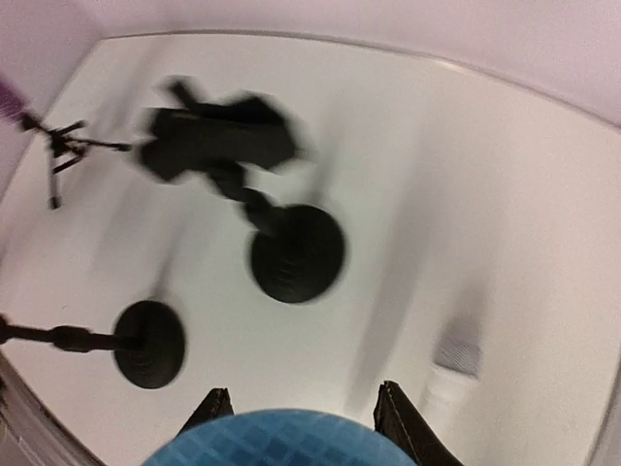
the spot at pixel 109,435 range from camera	34.0 cm
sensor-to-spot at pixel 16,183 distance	52.5 cm
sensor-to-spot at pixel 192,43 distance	51.4 cm
